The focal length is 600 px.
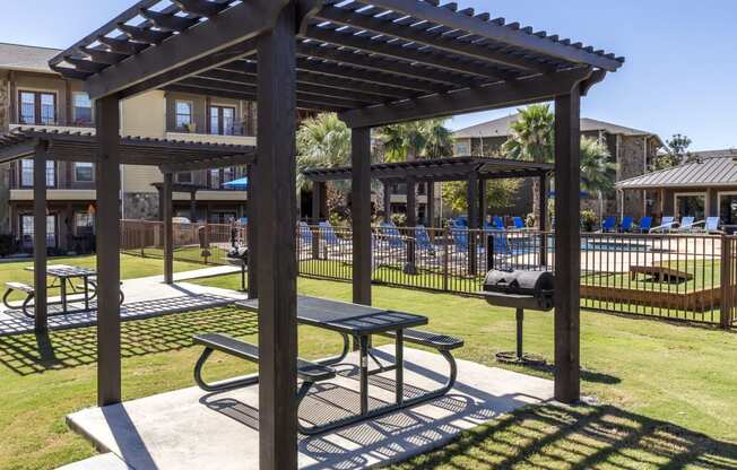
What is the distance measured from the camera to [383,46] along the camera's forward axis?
4.77 metres

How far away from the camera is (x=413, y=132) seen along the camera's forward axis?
2597 cm

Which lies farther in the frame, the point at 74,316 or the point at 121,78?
the point at 74,316

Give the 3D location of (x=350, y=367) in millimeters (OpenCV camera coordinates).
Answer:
(-189, 1432, 6457)

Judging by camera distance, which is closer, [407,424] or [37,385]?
[407,424]

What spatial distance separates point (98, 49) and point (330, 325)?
2954 millimetres

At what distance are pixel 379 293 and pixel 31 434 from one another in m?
8.22

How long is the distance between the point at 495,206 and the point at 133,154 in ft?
81.5

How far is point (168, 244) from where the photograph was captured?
1406cm

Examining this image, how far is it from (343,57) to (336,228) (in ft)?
36.0

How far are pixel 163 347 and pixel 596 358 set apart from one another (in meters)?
5.36

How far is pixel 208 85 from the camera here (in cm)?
574

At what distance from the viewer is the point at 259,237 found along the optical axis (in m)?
3.63

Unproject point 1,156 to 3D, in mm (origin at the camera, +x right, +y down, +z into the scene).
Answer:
(-6618, -1417, 10805)

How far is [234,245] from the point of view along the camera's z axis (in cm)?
1459

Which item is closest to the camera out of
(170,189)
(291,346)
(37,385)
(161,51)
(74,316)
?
(291,346)

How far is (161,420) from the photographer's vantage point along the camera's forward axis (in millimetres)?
4852

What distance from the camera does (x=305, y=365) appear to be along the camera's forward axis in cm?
444

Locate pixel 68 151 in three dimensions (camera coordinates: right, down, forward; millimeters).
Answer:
(-6065, -1679, 12102)

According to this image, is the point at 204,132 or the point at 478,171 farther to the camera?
the point at 204,132

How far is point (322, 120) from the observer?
2734 cm

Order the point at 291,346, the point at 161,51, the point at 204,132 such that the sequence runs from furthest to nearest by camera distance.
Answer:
the point at 204,132 → the point at 161,51 → the point at 291,346

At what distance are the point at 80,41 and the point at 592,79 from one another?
14.1 feet
